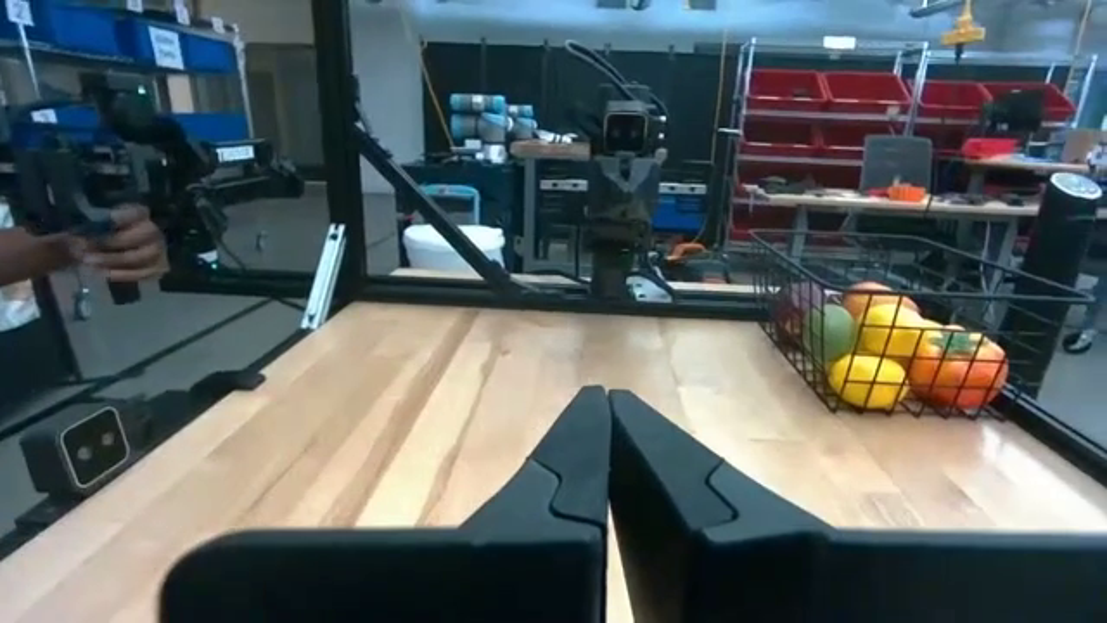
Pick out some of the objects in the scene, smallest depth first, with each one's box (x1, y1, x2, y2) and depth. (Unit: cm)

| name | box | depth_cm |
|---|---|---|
| orange tomato | [908, 325, 1008, 410] | 49.9 |
| yellow lemon | [827, 355, 908, 410] | 50.6 |
| green avocado | [803, 305, 856, 363] | 53.1 |
| orange tomato | [842, 282, 918, 320] | 54.2 |
| white bucket | [403, 225, 505, 272] | 241.9 |
| red storage bin | [982, 81, 1076, 123] | 366.4 |
| red storage bin | [913, 125, 972, 157] | 376.3 |
| red storage bin | [918, 80, 991, 119] | 377.8 |
| red storage bin | [823, 73, 910, 116] | 390.1 |
| red storage bin | [820, 123, 896, 161] | 392.9 |
| metal shelving rack | [720, 38, 1098, 241] | 396.4 |
| blue storage bin | [182, 33, 237, 73] | 398.3 |
| red storage bin | [747, 69, 829, 111] | 404.1 |
| red storage bin | [742, 119, 822, 157] | 406.2 |

